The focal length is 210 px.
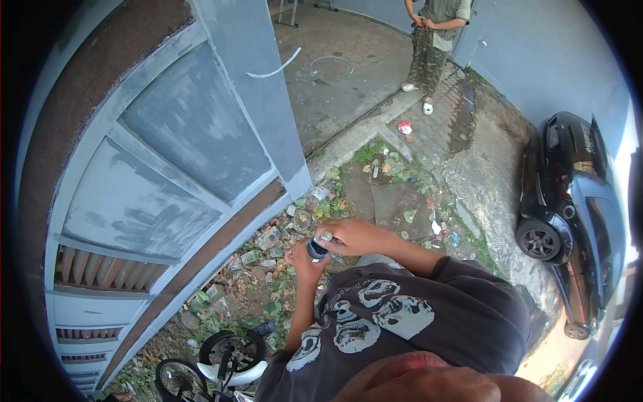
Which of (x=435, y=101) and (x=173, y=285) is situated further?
(x=435, y=101)

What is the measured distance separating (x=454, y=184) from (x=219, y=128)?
6.129 ft

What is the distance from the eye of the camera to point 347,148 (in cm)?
170.3

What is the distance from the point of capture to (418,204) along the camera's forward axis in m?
1.674

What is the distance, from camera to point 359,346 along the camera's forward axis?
0.229 m

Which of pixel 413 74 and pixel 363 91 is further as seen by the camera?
pixel 363 91

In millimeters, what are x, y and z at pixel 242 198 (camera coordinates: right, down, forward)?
(-475, -1, 1038)

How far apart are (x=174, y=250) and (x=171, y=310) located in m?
0.896

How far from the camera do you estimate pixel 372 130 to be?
5.727ft

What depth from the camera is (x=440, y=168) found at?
1.734 metres

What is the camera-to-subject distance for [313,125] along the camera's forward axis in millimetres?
1795

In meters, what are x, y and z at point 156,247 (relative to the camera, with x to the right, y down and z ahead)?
(-0.819, 0.227, 0.690)

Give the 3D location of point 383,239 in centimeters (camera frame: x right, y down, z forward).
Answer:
(10.5, 8.0, 39.6)

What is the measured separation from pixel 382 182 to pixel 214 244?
4.530ft

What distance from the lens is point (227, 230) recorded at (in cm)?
116.9

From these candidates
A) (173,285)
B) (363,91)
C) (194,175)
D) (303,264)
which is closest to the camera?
(303,264)

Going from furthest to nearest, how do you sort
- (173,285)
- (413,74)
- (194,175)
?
1. (413,74)
2. (173,285)
3. (194,175)

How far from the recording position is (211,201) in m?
0.858

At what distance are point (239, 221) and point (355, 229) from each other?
3.299ft

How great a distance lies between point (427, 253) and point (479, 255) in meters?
1.723

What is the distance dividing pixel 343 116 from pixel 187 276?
184.0cm

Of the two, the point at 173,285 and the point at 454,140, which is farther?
the point at 454,140

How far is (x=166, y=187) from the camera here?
0.570m
